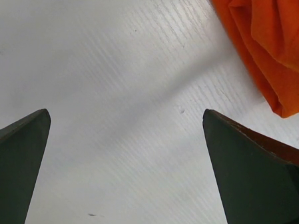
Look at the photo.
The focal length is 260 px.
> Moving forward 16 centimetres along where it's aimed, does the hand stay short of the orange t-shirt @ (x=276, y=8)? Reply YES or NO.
NO
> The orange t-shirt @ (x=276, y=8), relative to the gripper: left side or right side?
right
